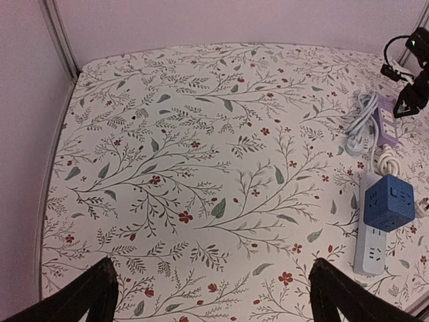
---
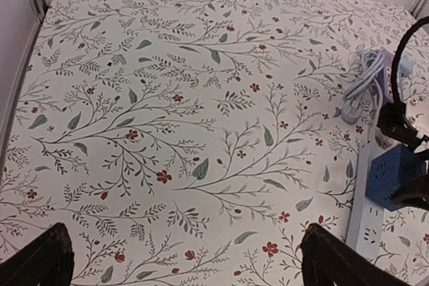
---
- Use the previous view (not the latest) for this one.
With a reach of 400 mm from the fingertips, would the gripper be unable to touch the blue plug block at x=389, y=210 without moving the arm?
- no
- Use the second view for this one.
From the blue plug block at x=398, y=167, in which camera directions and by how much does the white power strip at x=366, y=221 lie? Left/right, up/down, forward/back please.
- left 13 mm / down 79 mm / forward 32 mm
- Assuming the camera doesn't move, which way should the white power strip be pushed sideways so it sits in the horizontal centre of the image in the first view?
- left
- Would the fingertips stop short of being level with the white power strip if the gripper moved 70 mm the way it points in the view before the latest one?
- yes
